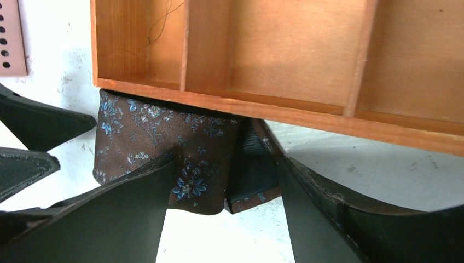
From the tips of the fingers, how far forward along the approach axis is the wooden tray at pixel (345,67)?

About 2.5 cm along the axis.

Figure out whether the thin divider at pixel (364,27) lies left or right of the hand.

It's right for the thin divider at pixel (364,27).

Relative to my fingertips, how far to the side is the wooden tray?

Just about 6.4 cm to the right.

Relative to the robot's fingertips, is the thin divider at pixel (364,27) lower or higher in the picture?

The thin divider at pixel (364,27) is higher in the picture.

